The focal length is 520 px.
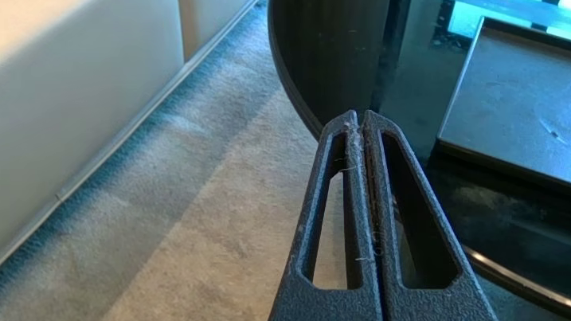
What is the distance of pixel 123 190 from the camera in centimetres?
105.2

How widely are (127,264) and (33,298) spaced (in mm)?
155

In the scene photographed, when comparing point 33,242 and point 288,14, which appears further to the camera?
point 33,242

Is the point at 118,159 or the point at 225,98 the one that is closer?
the point at 118,159

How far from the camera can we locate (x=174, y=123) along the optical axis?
3.876 feet

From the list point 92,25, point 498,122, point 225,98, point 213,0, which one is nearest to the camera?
point 498,122

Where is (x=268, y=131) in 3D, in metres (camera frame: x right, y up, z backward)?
(-0.035, 0.063, -1.157)

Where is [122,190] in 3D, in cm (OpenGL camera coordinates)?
(-32.1, -6.1, -105.3)

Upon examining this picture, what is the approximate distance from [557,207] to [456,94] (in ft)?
0.524

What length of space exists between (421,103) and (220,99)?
2.413 feet

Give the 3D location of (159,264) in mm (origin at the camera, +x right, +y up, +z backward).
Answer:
(-220, -184, -933)

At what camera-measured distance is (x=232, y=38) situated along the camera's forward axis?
1375mm

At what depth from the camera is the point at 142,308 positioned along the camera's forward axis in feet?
2.863

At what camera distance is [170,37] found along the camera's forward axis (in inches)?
39.40

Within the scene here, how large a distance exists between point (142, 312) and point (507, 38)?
0.692 metres

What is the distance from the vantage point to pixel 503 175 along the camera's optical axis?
1.596ft

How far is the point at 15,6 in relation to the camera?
703 millimetres

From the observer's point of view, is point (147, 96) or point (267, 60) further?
point (267, 60)

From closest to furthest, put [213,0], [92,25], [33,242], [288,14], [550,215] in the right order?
[550,215]
[288,14]
[92,25]
[33,242]
[213,0]

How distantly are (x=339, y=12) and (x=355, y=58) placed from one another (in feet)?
0.328

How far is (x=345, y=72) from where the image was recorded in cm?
59.1

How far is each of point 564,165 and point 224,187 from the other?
2.253 feet

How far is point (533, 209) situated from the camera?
463 millimetres
